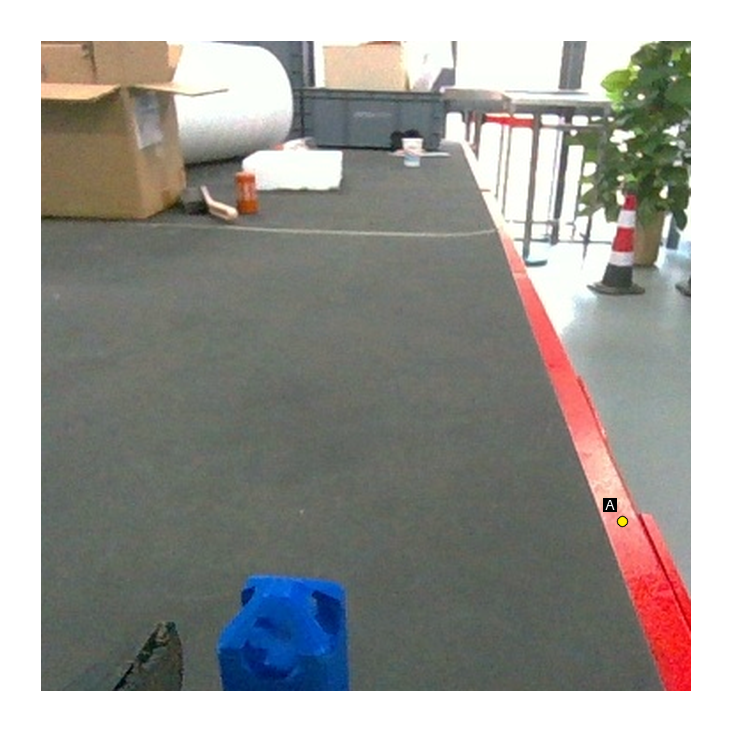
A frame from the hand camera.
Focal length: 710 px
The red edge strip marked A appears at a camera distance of 52 cm.
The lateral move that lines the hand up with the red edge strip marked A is 15 cm right.
